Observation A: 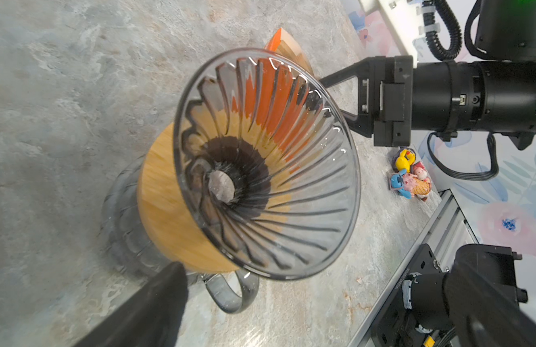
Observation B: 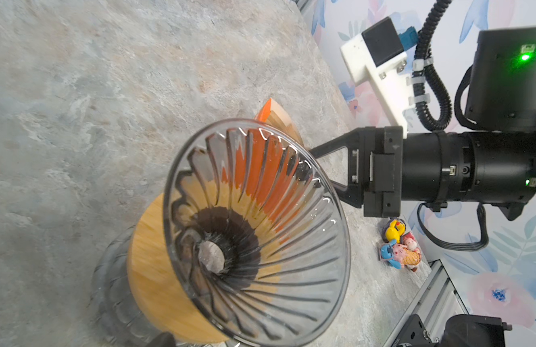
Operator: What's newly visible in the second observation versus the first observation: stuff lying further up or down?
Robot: up
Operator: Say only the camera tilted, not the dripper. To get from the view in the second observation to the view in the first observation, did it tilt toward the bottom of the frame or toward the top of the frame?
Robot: toward the bottom of the frame
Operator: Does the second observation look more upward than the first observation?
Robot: yes
